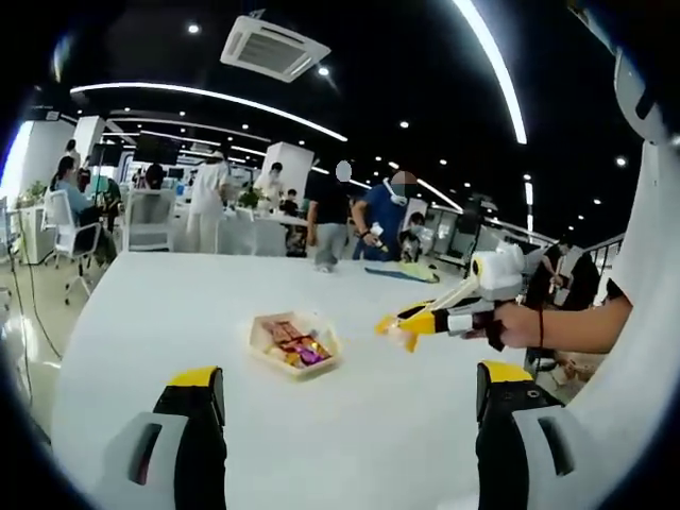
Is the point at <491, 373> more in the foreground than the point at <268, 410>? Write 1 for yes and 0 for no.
1

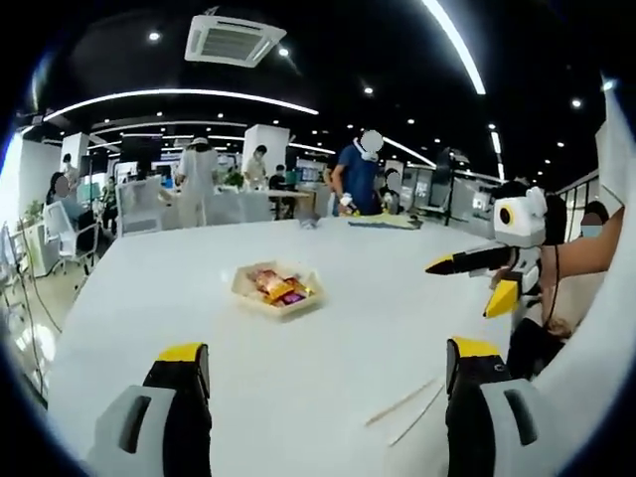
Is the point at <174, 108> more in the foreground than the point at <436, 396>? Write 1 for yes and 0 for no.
0

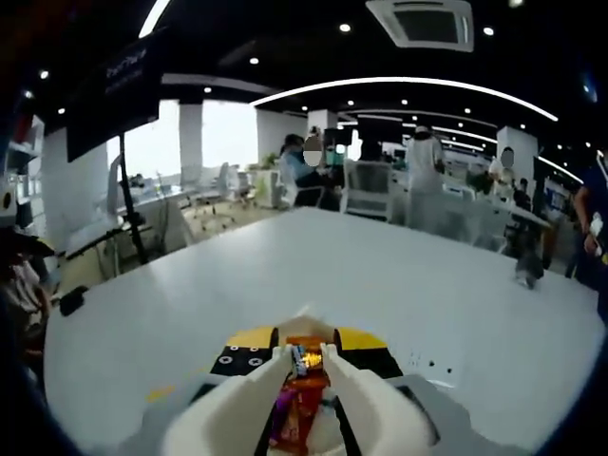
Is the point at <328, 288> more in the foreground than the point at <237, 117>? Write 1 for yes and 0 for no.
1

